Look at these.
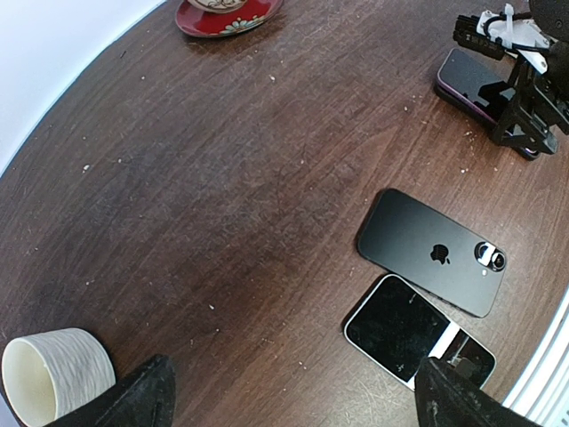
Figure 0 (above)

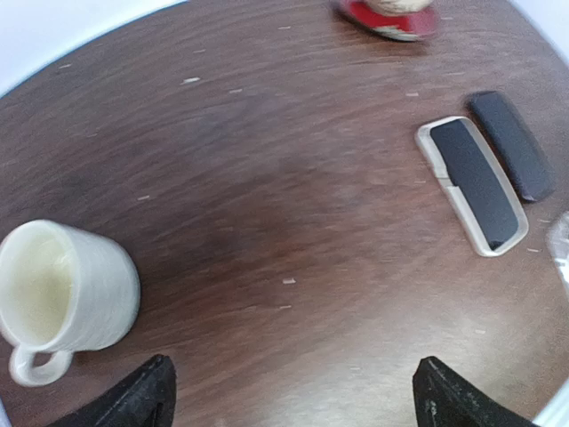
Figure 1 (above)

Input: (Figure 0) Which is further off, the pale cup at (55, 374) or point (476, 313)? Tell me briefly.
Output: Point (476, 313) is further.
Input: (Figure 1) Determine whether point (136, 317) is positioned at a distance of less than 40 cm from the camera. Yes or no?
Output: yes
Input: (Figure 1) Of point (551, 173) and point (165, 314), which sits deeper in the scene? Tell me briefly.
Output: The farther one is point (551, 173).
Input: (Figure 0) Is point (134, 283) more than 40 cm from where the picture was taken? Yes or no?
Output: no
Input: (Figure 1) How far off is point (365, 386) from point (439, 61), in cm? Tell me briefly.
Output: Around 39.7 cm.
